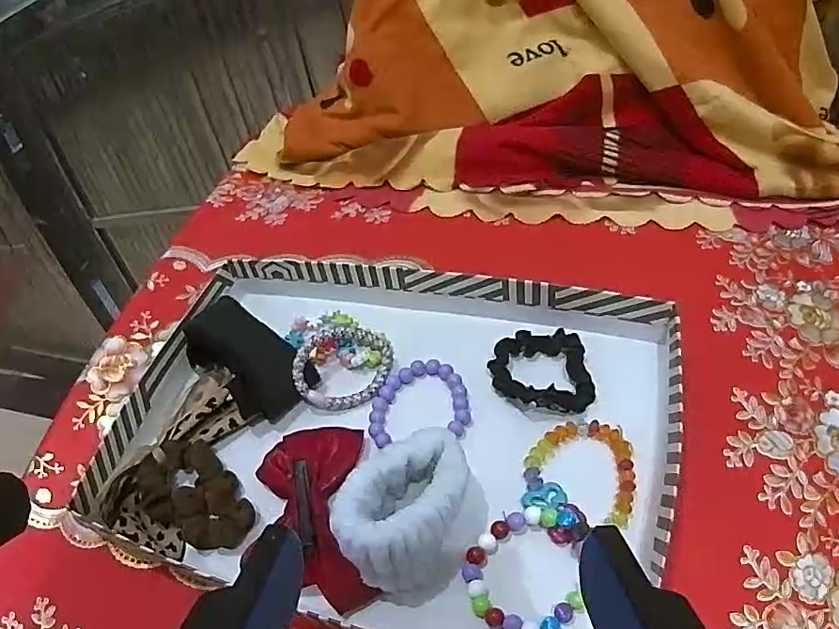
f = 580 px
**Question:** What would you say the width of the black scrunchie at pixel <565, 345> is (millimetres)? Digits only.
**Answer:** 59

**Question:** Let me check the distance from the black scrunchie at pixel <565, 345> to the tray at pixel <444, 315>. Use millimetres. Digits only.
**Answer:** 89

